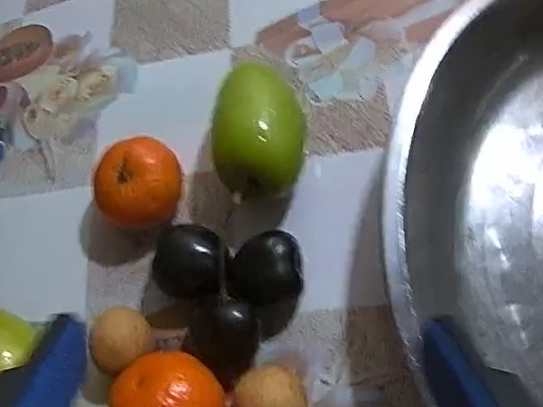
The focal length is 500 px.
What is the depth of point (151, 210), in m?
0.186
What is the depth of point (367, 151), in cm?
19.6
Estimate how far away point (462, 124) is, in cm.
17.9
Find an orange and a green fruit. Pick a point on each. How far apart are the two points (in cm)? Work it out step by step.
Orange: at (168, 405), depth ~ 14.6 cm
Green fruit: at (259, 122), depth ~ 17.3 cm
Difference across the image ~ 9.6 cm
Depth difference = 17.3 - 14.6 = 2.7 cm
Total distance = sqrt(difference across the image**2 + depth difference**2) = sqrt(9.6**2 + 2.7**2) = 10.0 cm
